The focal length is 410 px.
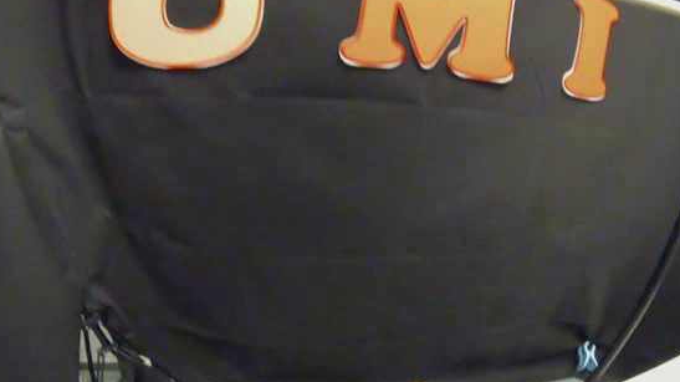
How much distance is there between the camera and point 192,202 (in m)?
0.763

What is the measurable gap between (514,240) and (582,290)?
360mm

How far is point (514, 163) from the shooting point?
0.776 m

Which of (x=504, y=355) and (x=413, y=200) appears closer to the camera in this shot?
(x=413, y=200)

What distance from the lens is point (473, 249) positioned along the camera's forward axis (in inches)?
34.12

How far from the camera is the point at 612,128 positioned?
0.757m

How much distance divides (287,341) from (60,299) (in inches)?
23.25

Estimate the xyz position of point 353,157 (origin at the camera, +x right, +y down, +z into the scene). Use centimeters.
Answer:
(2.6, -7.2, 74.5)

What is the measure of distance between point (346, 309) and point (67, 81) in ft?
2.790

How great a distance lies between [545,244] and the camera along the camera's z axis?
0.877m

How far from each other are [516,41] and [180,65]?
2.016ft

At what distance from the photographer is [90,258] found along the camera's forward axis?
744 millimetres

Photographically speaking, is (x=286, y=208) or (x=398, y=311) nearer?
(x=286, y=208)

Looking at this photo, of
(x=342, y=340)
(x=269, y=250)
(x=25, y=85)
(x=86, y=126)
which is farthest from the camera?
(x=342, y=340)

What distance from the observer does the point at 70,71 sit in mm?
606

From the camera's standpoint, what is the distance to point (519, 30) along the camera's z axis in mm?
650

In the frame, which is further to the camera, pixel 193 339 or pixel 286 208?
pixel 193 339

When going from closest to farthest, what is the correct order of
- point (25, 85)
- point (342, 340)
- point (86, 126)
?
point (25, 85) < point (86, 126) < point (342, 340)

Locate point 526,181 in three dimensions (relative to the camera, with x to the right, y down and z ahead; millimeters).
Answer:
(404, -31, 795)

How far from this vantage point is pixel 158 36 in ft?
1.907

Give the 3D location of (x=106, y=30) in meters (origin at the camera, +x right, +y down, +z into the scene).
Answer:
(-0.407, -0.340, 0.571)

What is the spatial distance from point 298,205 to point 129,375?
2.797 feet

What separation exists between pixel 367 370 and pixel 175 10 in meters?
1.110
